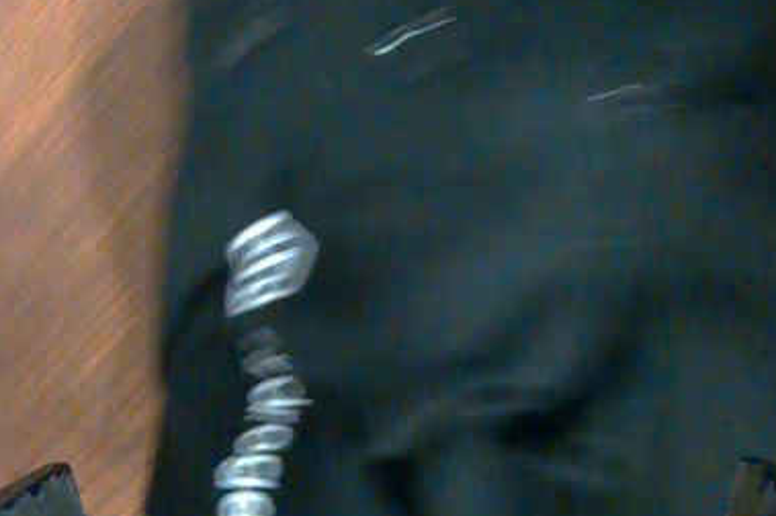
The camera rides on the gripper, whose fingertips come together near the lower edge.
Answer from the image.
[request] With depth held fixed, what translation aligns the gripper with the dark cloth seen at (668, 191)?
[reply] 0.074 m to the right; 0.008 m up
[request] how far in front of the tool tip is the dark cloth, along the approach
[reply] 0.106 m
